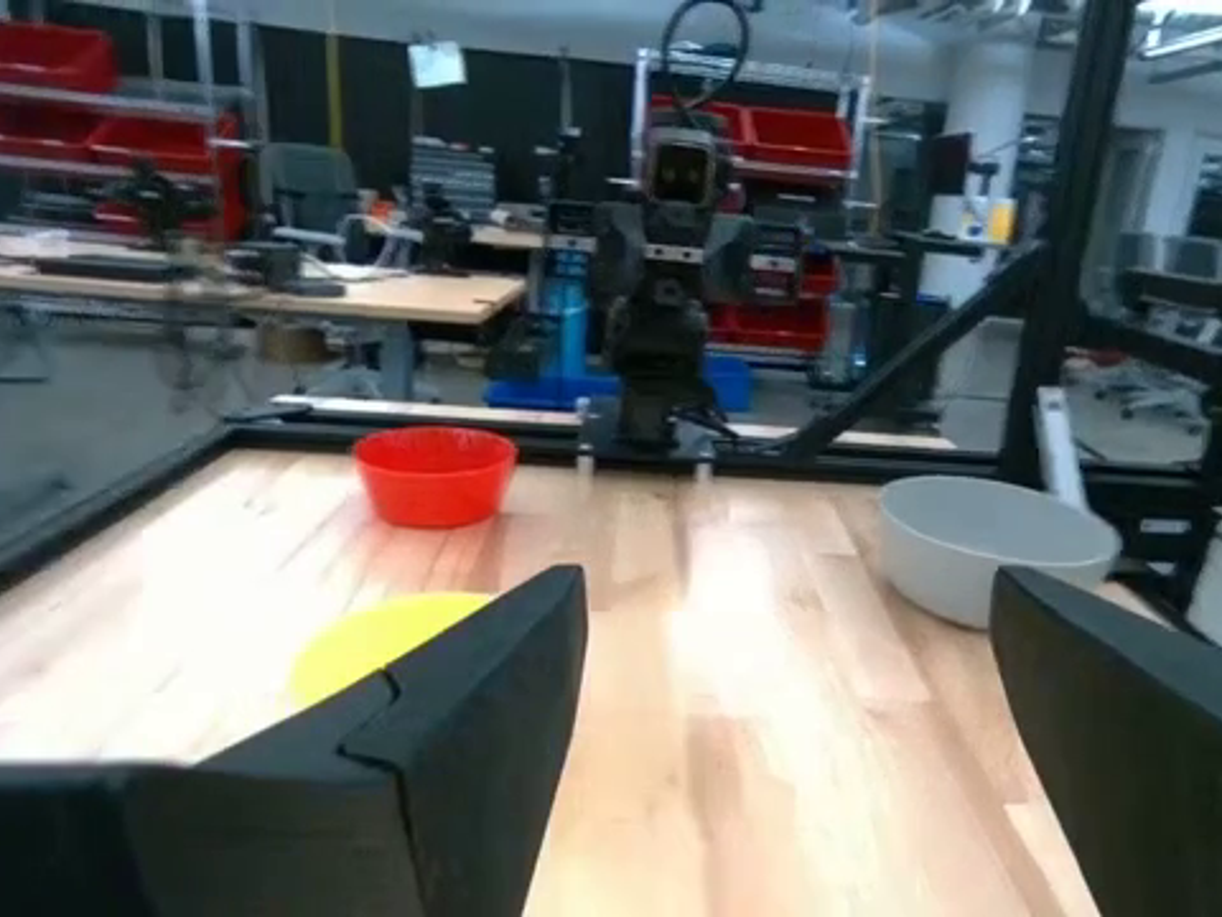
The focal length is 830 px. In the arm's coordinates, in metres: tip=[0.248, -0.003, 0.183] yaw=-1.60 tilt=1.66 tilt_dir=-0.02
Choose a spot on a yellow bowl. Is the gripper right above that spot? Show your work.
Yellow bowl: at (370, 638)
Where the gripper would land: below the picture
Error right in the picture ≈ -0.157 m
Error up in the picture ≈ 0.242 m
Picture right, in the arm's axes = (cos(yaw), sin(yaw)) = (cos(-1.60), sin(-1.60)) = (-0.029, -1.000)
Picture up, in the arm's axes = (-sin(yaw), cos(yaw)) = (1.000, -0.029)
Move = error right × picture right + error up × picture up = -0.157 × (-0.029, -1.000) + 0.242 × (1.000, -0.029) = (0.247, 0.150) m
Target = tip + move = (0.248, -0.003) + (0.247, 0.150) = (0.495, 0.147) m
Distance to move = √(0.247² + 0.150²) = 0.289 m
Lined up (within 0.02 m)? 0.289 ≥ 0.02, so no
